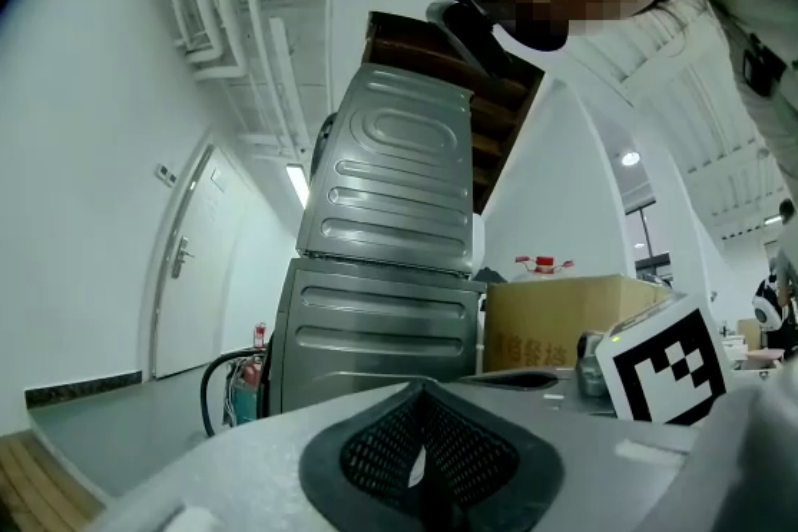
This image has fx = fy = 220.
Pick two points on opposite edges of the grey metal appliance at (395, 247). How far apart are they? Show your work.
Actual span ≈ 44.7 cm
Edge pixels: (298, 236), (470, 256)
Span in the image = √((470 − 298)² + (256 − 236)²) = 173 px
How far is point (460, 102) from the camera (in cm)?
69.4
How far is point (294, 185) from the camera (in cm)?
231.6
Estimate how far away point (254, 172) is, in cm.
207.0
